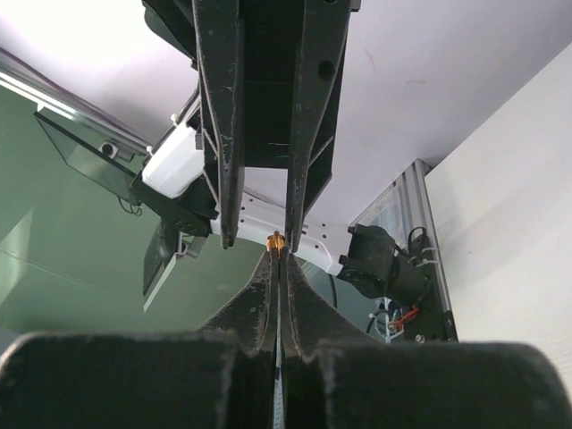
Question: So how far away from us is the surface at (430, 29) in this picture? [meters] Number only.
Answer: 0.625

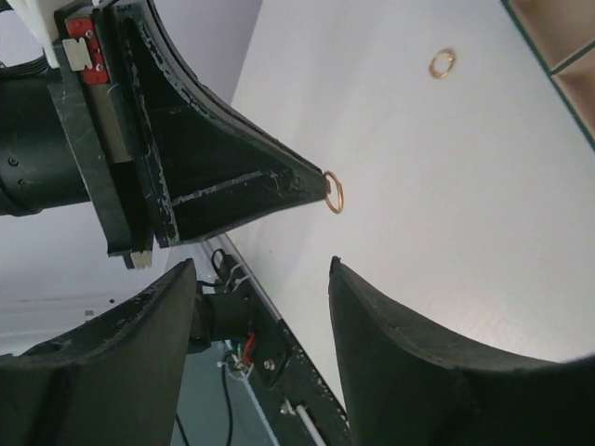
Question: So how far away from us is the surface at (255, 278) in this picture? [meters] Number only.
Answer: 0.550

